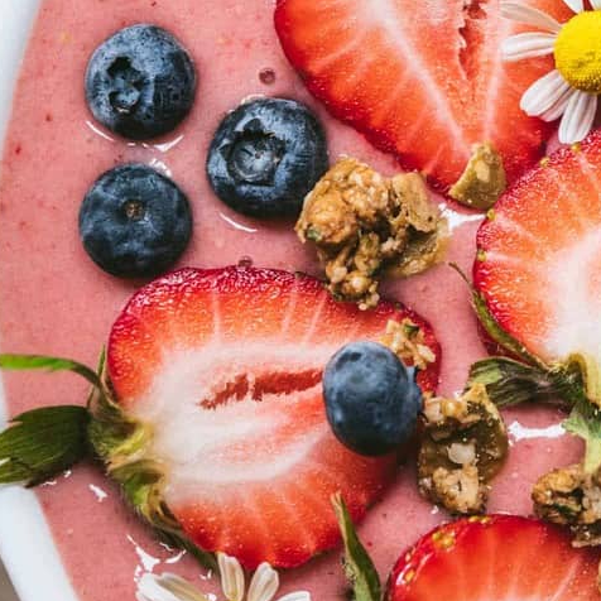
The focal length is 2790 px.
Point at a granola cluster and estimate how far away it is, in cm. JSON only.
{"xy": [371, 227], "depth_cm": 28.7}
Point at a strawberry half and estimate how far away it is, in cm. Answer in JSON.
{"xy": [216, 414], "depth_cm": 29.1}
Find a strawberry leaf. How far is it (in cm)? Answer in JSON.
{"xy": [361, 591], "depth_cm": 28.6}
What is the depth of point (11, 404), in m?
0.298
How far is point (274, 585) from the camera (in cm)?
29.1
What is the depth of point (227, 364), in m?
0.290
